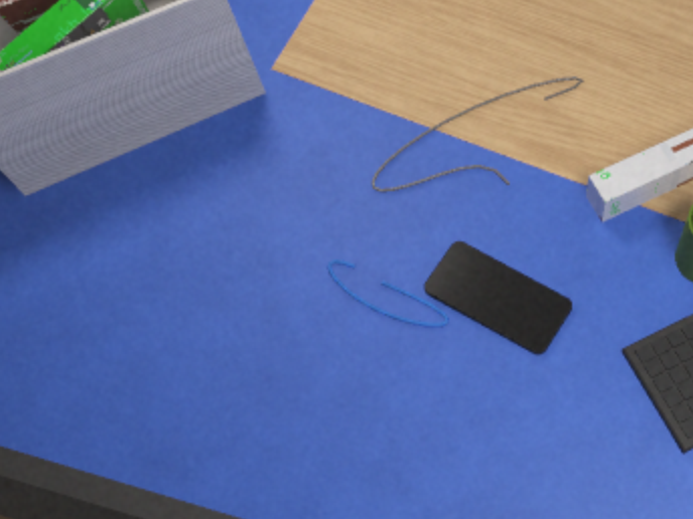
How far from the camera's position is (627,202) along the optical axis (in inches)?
39.10

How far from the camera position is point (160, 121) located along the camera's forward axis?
114.0cm

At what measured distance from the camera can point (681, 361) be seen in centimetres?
90.1

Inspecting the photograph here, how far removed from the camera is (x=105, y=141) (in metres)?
1.133

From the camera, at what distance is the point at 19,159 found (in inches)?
43.50

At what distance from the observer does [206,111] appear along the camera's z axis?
1.155 metres

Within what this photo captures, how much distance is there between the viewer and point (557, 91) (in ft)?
3.613

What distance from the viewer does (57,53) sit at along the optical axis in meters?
1.012

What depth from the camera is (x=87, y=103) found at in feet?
3.535
